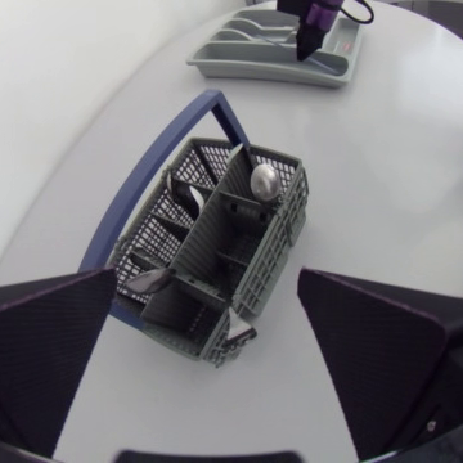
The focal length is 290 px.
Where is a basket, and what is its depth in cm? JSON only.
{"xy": [220, 238], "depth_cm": 34.3}
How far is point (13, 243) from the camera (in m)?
0.596
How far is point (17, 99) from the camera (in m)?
0.534
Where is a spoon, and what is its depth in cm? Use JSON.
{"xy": [261, 178], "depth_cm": 25.9}
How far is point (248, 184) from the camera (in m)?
0.358
